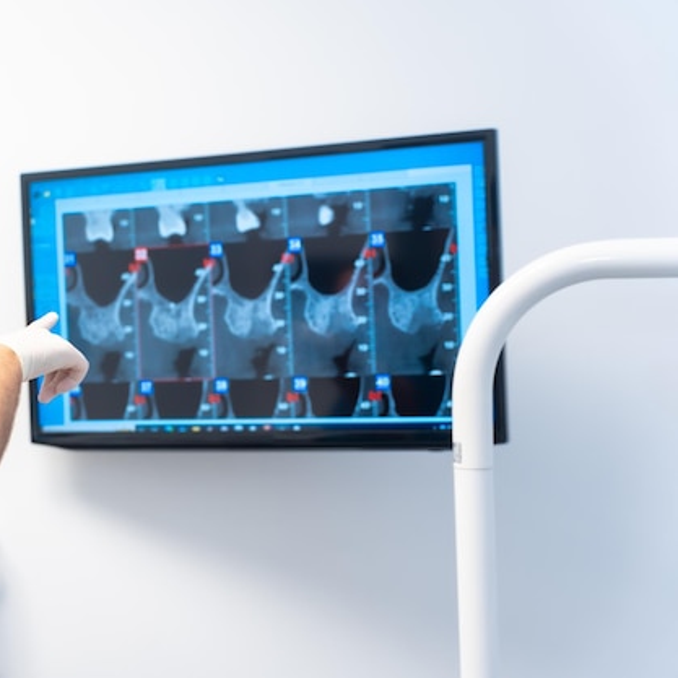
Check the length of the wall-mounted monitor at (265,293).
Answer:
700 mm
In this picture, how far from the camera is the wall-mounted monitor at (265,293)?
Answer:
2191 mm
